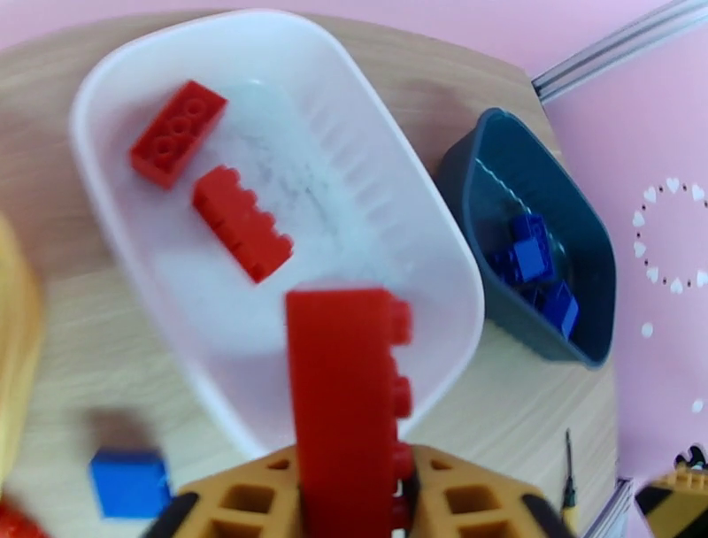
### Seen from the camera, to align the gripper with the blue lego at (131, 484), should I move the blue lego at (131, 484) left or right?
right

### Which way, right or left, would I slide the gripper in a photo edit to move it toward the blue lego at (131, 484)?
left

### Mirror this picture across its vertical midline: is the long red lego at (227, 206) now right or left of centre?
right

